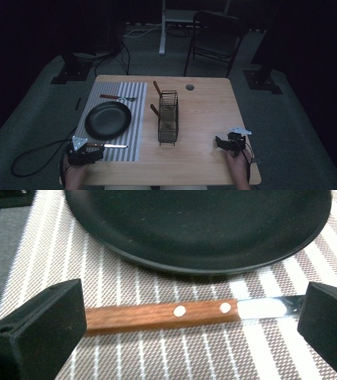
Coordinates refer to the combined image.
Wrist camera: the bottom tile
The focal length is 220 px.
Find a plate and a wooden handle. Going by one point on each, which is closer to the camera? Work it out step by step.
Plate: at (200, 205), depth ≈ 19.0 cm
Wooden handle: at (159, 314), depth ≈ 12.9 cm
Compare the depths: 12.9 < 19.0
Closer to the camera: wooden handle
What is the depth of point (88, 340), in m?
0.13
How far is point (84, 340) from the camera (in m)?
0.13
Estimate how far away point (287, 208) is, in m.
0.18
